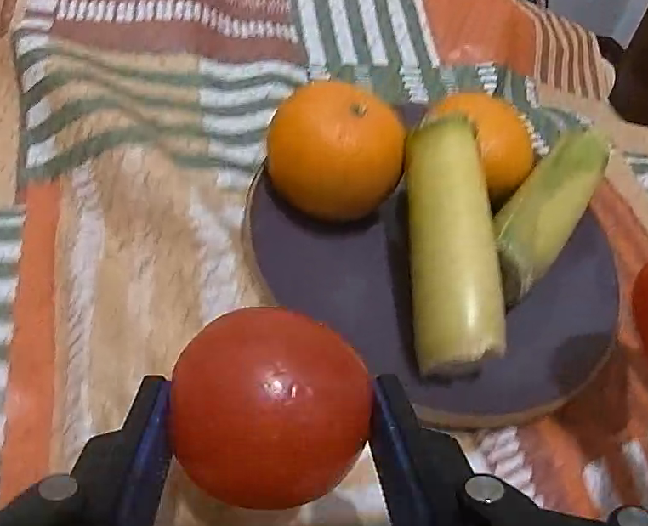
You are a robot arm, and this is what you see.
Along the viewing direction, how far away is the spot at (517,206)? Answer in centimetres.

~23.0 centimetres

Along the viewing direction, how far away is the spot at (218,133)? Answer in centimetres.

~28.1 centimetres

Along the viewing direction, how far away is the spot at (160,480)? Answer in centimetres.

~9.4 centimetres

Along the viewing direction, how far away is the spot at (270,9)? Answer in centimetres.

~35.6 centimetres

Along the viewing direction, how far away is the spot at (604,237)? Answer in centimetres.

~25.8 centimetres

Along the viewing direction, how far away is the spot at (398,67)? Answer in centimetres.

~36.2 centimetres

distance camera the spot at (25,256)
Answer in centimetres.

~21.9 centimetres

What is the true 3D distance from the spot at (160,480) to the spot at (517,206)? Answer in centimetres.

~19.6 centimetres

